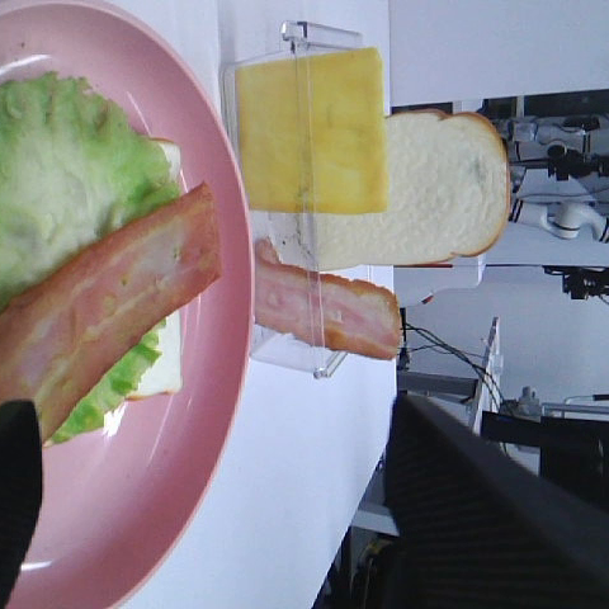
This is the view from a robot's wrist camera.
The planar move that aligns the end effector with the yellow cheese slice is 0.061 metres right and 0.012 metres up.
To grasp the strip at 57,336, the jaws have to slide left.
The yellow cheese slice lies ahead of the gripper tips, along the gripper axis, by 0.222 metres.
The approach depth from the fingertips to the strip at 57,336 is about 0.071 metres.
